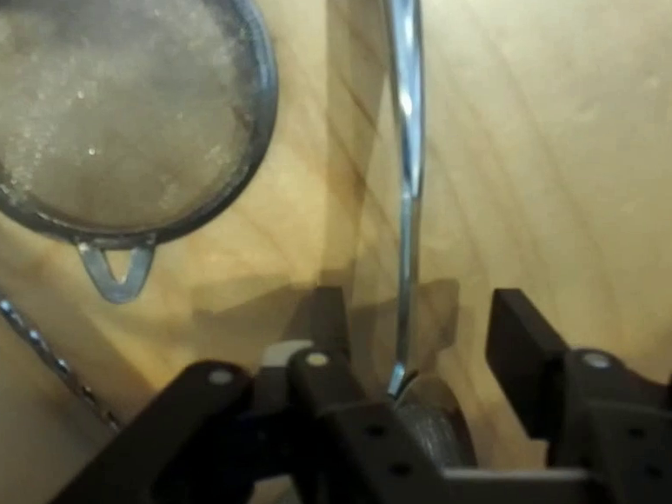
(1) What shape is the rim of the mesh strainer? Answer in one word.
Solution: Round
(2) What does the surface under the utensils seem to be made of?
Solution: Light-coloured wood
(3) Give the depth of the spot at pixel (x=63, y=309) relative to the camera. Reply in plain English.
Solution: The camera is separated from the spot at pixel (x=63, y=309) by 158 mm.
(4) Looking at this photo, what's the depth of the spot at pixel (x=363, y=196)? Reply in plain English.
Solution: The spot at pixel (x=363, y=196) appears at a camera distance of 173 mm.
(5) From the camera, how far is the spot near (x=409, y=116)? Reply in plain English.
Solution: The photo places the spot near (x=409, y=116) at a depth of 164 mm.
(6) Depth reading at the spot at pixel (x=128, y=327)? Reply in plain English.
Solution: In this image, the depth of the spot at pixel (x=128, y=327) is roughly 164 mm.
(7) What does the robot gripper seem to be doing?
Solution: It seems to be reaching down to pick up a utensil with a long, thin handle.
